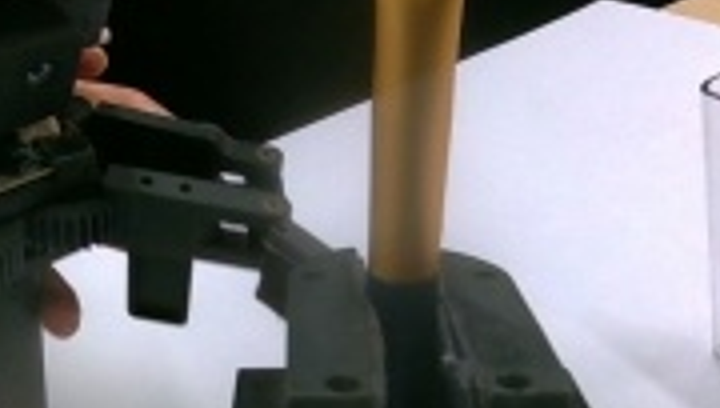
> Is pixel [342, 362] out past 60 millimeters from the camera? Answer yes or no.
yes
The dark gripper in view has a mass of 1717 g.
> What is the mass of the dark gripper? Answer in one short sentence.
The dark gripper has a mass of 1717 g.
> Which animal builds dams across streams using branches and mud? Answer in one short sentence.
The beaver builds dams using branches and mud.
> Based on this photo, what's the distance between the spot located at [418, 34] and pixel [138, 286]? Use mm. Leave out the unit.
166
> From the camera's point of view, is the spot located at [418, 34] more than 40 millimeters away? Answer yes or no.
yes
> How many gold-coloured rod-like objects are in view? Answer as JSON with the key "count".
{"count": 1}
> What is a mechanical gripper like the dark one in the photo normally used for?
It is normally used for grasping and holding objects.
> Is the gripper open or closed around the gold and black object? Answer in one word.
Closed
